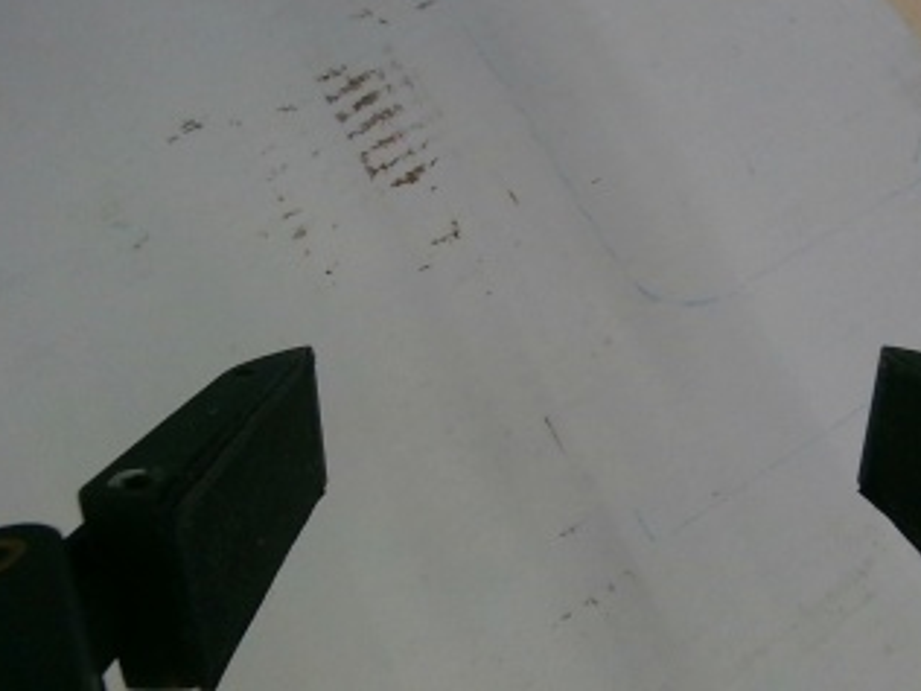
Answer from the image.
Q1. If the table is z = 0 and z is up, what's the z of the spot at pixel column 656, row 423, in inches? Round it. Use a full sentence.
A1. Relative to the table, the height of the spot at pixel column 656, row 423 is 0 inches.

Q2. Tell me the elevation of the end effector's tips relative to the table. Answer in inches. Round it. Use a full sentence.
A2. The fingertips are 6 inches off the table.

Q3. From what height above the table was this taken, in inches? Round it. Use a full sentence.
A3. The camera is 10 inches above the table.

